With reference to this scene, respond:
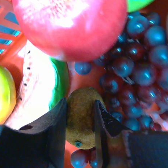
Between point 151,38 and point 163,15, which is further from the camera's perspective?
point 163,15

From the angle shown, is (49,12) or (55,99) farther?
(55,99)

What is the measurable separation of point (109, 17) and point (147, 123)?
0.13 meters

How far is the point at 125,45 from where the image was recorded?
0.465 ft

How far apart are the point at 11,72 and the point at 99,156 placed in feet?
0.51

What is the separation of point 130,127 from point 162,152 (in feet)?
0.43

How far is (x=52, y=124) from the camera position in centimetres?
8.0

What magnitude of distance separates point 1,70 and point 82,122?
0.10m

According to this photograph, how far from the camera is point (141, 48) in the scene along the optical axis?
0.451 ft

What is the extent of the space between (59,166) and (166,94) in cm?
10.8

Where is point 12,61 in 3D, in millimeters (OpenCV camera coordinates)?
(-89, -28, 180)

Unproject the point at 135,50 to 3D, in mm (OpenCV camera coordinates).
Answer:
(51, -33, 138)

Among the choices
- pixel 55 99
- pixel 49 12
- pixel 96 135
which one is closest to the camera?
pixel 49 12

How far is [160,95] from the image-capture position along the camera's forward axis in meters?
0.13

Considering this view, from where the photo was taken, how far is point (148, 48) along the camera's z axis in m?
0.13

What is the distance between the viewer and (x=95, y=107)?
0.12m

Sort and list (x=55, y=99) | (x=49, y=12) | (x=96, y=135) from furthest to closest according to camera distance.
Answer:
(x=55, y=99), (x=96, y=135), (x=49, y=12)

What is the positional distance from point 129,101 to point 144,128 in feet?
0.15

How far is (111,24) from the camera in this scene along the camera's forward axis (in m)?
0.09

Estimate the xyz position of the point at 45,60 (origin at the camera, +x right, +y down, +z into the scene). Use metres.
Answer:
(-0.040, -0.024, 0.150)

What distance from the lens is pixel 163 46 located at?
11.8cm

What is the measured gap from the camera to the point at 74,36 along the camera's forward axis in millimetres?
82

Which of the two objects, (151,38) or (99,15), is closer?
(99,15)
